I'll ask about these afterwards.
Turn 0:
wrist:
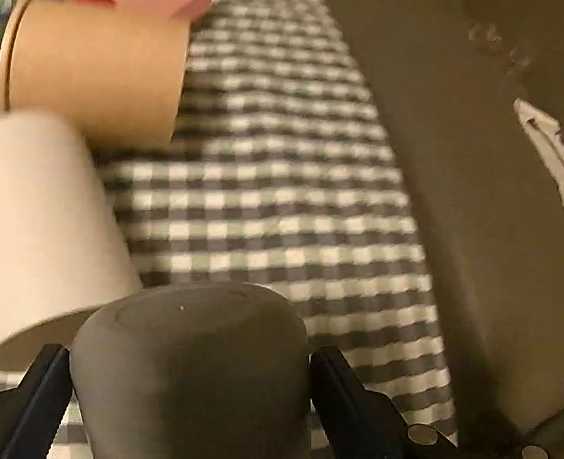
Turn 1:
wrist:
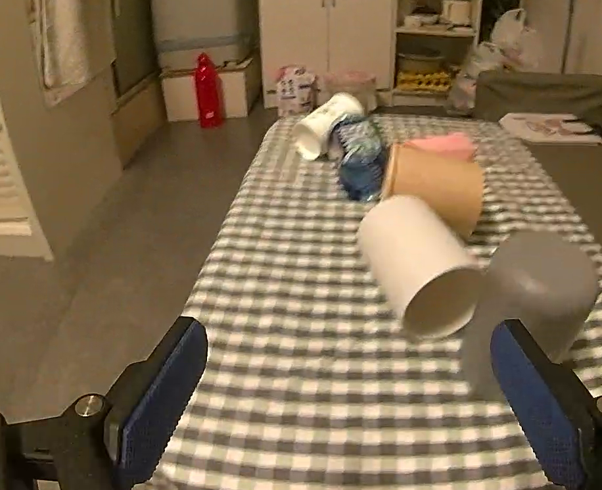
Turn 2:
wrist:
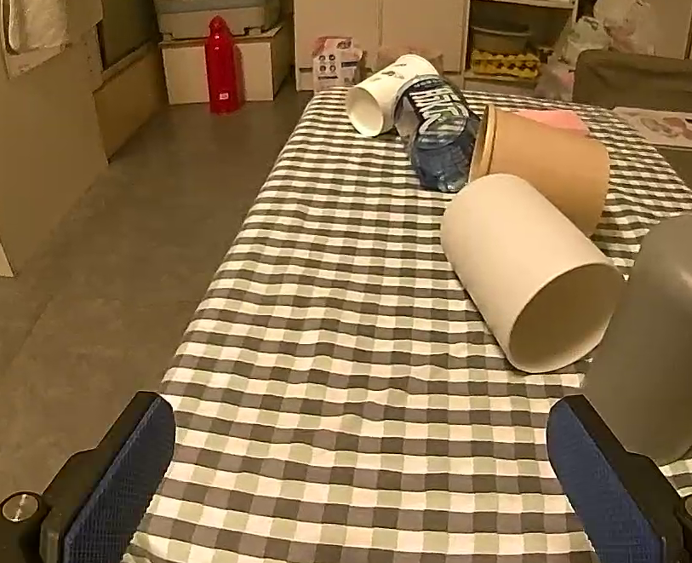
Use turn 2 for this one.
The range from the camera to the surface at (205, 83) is 202.0 centimeters.
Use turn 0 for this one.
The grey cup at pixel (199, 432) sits 8.0 centimeters from the camera.
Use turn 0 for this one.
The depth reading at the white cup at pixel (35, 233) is 12.8 centimeters.
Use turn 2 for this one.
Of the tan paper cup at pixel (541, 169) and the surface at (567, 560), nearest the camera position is the surface at (567, 560).
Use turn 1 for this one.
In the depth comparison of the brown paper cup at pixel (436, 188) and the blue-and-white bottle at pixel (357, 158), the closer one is the brown paper cup.
